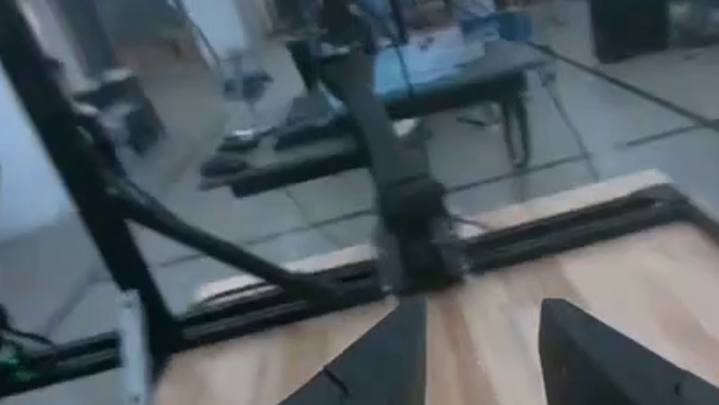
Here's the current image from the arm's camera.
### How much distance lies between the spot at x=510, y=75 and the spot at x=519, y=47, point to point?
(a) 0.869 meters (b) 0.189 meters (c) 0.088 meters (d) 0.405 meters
b

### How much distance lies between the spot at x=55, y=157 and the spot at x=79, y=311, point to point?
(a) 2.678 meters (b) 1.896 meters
a

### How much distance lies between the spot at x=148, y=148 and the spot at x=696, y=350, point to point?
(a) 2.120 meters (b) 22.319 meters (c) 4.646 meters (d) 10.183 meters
c

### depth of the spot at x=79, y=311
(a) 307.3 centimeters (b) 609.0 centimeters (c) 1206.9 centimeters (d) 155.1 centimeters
a

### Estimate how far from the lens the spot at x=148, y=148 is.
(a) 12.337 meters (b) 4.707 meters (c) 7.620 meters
b

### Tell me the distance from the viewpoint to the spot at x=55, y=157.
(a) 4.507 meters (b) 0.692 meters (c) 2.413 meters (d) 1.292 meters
b

